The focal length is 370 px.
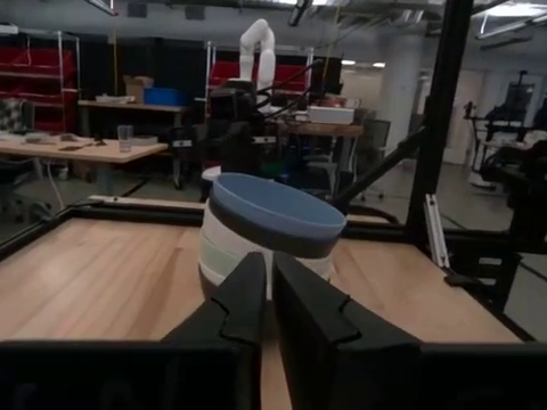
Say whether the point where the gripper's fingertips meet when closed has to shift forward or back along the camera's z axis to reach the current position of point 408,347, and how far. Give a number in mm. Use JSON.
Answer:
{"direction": "back", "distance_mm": 69}

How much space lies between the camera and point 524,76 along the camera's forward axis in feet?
15.990

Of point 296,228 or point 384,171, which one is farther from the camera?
point 384,171

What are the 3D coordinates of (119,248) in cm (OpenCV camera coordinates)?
(-27.1, 7.7, 62.5)

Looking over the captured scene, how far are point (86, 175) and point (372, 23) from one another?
3.989 metres

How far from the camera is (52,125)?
4.464 meters

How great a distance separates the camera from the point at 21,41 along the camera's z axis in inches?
174.10

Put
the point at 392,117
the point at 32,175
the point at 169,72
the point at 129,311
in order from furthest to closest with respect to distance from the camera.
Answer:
the point at 392,117, the point at 169,72, the point at 32,175, the point at 129,311

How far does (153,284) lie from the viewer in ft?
1.686

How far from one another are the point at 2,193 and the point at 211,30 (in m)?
3.219

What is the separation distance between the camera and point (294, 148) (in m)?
2.977

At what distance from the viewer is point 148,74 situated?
4.573 metres

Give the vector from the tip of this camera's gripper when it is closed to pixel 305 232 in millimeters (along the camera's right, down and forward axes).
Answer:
(29, 6, 238)

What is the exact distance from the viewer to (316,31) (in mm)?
4916

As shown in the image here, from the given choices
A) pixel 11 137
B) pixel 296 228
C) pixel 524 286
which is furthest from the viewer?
pixel 524 286

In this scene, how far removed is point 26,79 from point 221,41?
8.317ft

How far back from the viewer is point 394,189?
153.85 inches

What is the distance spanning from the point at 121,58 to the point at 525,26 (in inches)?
194.29

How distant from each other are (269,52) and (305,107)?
579 mm

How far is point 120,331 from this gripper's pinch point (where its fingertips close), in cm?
36.1

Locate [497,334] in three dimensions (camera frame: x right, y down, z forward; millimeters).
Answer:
(288, 167, 498)

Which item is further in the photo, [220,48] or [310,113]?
[220,48]

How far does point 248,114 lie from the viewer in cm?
60.9

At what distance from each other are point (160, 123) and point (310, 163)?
2.213 meters

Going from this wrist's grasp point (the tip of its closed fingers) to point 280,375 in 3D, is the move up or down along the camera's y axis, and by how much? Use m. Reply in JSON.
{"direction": "down", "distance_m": 0.151}

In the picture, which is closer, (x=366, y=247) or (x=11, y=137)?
(x=366, y=247)

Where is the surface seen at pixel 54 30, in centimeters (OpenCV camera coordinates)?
(-282.0, -225.6, 449.5)
